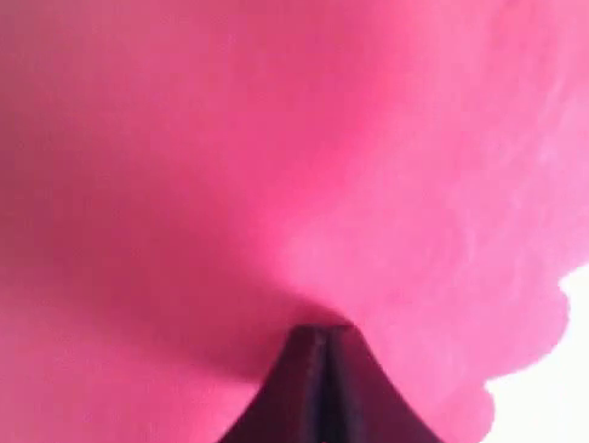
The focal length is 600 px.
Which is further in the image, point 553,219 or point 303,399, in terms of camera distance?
point 553,219

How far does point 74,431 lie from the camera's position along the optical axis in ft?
0.39

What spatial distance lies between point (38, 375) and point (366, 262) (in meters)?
0.07

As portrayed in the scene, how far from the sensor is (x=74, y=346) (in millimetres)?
114

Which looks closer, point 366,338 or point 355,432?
point 355,432

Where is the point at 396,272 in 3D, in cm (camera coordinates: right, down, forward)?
(2.0, 1.0, 11.7)

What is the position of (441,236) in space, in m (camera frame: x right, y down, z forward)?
(0.028, 0.003, 0.114)

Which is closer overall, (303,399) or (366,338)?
(303,399)

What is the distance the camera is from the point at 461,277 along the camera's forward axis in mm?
119

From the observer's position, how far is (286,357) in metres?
0.10

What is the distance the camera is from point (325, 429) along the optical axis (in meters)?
0.10

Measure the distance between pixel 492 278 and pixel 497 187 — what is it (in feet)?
0.07

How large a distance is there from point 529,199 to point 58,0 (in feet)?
0.28

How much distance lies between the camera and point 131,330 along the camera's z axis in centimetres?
11.4

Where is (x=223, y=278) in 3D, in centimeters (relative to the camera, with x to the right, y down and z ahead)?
(-1.3, 1.1, 11.2)

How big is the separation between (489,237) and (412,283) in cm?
1.7

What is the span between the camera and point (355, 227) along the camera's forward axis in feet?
0.36

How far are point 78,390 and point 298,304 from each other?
44 mm

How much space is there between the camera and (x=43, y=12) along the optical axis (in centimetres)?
8.9

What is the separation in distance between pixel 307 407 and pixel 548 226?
0.196ft

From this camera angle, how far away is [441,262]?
0.382 ft
